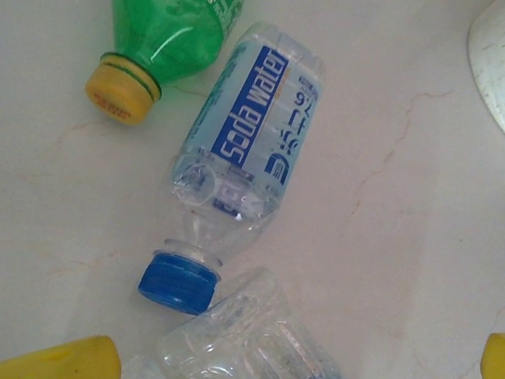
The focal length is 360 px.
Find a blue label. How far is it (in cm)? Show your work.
Location: (244, 121)
Edges: (236, 99), (267, 114)
Size in pixels = sqrt((267 - 236)^2 + (114 - 99)^2) = 34 px
Physical size: about 1.6 cm
Distance from the camera = focal length * physical size / size in pixels = 360 * 1.6 / 34 = 16.9 cm
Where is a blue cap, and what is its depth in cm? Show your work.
Location: (176, 283)
Edges: (146, 269), (212, 296)
Size in pixels = sqrt((212 - 146)^2 + (296 - 269)^2) = 71 px
Physical size: about 3.0 cm
Distance from the camera = focal length * physical size / size in pixels = 360 * 3.0 / 71 = 15.2 cm
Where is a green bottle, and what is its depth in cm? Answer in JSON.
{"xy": [168, 38], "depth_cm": 17.8}
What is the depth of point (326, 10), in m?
0.314
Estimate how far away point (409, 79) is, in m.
0.344
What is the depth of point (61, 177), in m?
0.179
